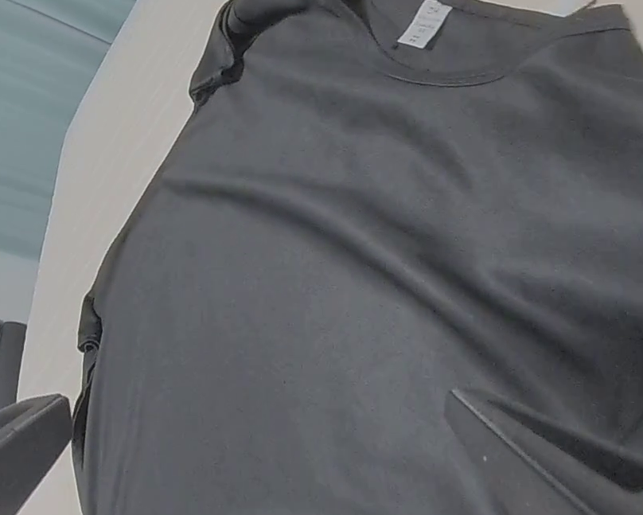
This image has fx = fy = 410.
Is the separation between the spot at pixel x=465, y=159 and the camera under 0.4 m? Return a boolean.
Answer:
true
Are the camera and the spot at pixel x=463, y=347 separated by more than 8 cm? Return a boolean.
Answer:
true
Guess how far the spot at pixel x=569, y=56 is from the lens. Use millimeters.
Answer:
144 mm
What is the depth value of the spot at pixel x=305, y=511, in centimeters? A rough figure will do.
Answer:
20 cm
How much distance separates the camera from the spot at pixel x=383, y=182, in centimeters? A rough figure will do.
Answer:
22 cm
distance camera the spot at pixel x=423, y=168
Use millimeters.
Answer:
203 mm
